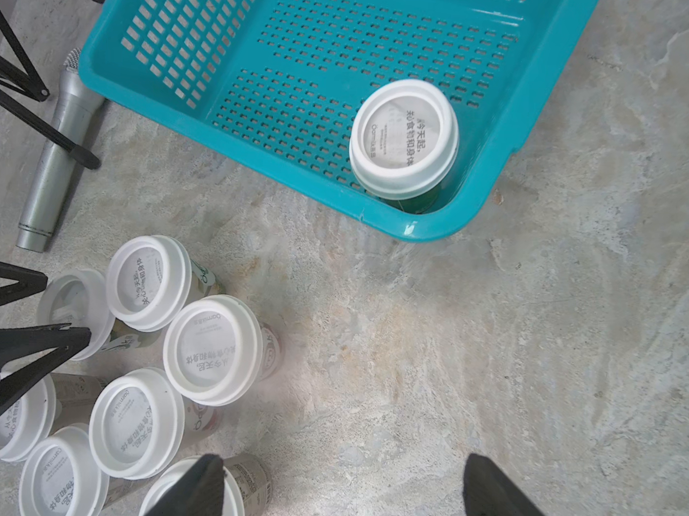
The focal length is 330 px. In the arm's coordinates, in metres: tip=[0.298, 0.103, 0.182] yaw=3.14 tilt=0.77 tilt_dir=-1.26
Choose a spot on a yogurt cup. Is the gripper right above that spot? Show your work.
Yogurt cup: pixel (143, 420)
Spot straight below the gripper: (410, 408)
Offset right in the picture ≈ -0.186 m
Offset up in the picture ≈ -0.007 m
Picture right, in the arm's axes = (cos(yaw), sin(yaw)) = (cos(3.14), sin(3.14)) = (-1.000, 0.002)
Picture up, in the arm's axes = (-sin(yaw), cos(yaw)) = (-0.002, -1.000)
Move = offset right * picture right + offset up * picture up = -0.186 * (-1.000, 0.002) + (-0.007) * (-0.002, -1.000) = (0.186, 0.007) m
Goal = tip + move = (0.298, 0.103) + (0.186, 0.007) = (0.484, 0.110) m
Length of the move = sqrt(0.186^2 + 0.007^2) = 0.186 m
Lined up (within 0.02 m)? 0.186 >= 0.02, so no
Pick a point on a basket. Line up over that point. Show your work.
Basket: pixel (251, 60)
Spot straight below the gripper: (410, 408)
Offset right in the picture ≈ -0.159 m
Offset up in the picture ≈ 0.343 m
Picture right, in the arm's axes = (cos(yaw), sin(yaw)) = (cos(3.14), sin(3.14)) = (-1.000, 0.002)
Picture up, in the arm's axes = (-sin(yaw), cos(yaw)) = (-0.002, -1.000)
Move = offset right * picture right + offset up * picture up = -0.159 * (-1.000, 0.002) + 0.343 * (-0.002, -1.000) = (0.158, -0.343) m
Goal = tip + move = (0.298, 0.103) + (0.158, -0.343) = (0.456, -0.240) m
Length of the move = sqrt(0.158^2 + (-0.343)^2) = 0.378 m
Lined up before the move (within 0.02 m)? 0.378 >= 0.02, so no
